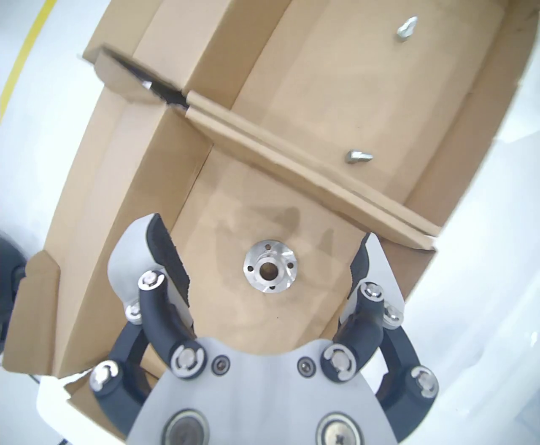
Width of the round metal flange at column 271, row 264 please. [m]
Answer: 0.057 m
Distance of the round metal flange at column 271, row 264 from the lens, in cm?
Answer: It's about 21.5 cm away.
